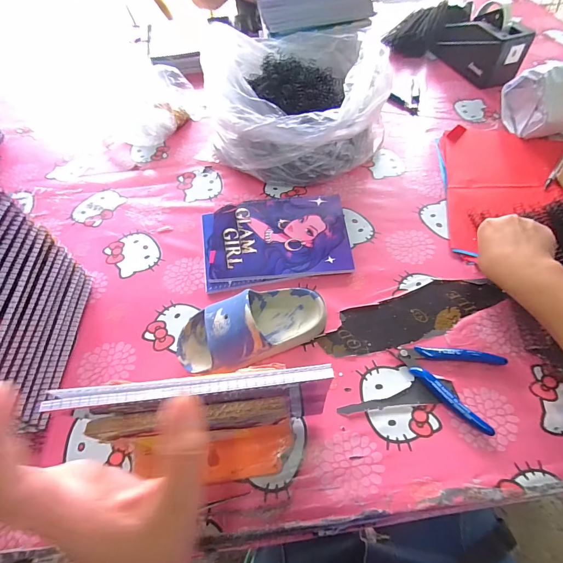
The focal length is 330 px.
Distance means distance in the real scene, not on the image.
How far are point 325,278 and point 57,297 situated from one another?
334 mm

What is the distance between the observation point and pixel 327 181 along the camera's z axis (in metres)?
0.555

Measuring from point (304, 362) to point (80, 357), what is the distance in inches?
10.81

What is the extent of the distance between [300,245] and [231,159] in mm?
205

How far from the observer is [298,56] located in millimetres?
567

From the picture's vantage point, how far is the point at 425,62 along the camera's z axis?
78.9 centimetres

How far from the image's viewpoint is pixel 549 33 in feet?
2.665

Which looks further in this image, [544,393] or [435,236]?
[435,236]

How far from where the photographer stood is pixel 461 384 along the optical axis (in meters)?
0.365

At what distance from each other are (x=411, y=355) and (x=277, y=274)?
193 millimetres

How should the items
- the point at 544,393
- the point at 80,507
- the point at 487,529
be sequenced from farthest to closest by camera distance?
the point at 487,529, the point at 544,393, the point at 80,507

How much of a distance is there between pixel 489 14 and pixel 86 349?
0.949m

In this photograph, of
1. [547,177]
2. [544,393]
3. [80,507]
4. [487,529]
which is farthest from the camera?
[547,177]

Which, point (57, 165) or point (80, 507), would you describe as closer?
point (80, 507)

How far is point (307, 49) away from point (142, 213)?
397 mm

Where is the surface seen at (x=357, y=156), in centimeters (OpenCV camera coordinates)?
(12.8, -20.9, 55.5)

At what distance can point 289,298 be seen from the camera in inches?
16.68

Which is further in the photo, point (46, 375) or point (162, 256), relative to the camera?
point (162, 256)

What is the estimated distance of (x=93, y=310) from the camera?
0.444 m

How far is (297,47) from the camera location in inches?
22.32

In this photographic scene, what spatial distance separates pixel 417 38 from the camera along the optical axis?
2.587 ft

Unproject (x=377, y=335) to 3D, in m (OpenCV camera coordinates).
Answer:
(0.116, 0.066, 0.402)

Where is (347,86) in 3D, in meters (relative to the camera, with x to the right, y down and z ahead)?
(0.095, -0.280, 0.477)
